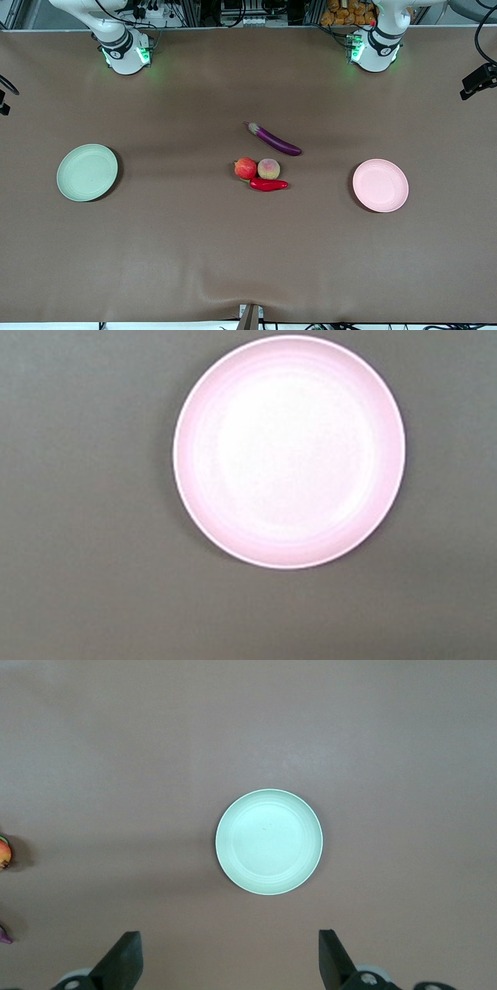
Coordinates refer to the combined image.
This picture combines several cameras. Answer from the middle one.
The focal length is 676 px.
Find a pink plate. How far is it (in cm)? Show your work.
Pixel: (291, 452)
Endpoints: (173, 452), (405, 452)
Size in pixels = 405 − 173 = 232 px
True size ≈ 19.8 cm
Distance from the camera = focal length × true size ÷ size in pixels = 676 × 19.8 ÷ 232 = 57.7 cm
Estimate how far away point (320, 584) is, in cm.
62.3
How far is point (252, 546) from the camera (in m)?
0.60
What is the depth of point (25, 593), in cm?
63.7
